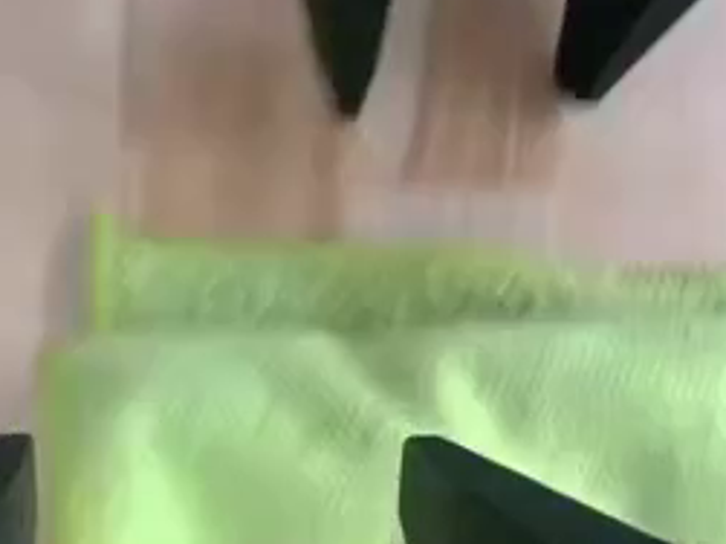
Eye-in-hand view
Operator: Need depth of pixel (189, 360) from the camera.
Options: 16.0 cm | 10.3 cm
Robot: 16.0 cm
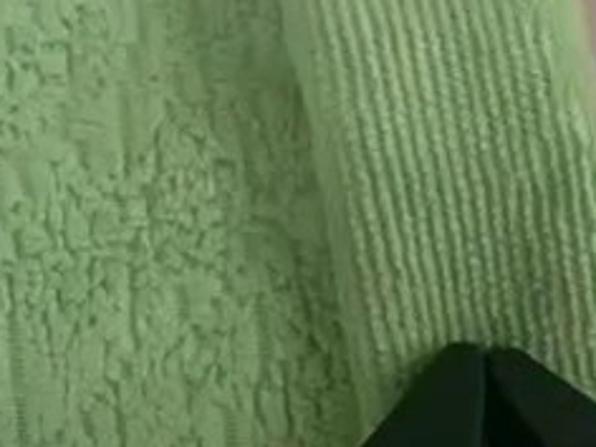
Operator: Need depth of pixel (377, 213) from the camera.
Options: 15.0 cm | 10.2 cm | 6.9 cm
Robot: 10.2 cm
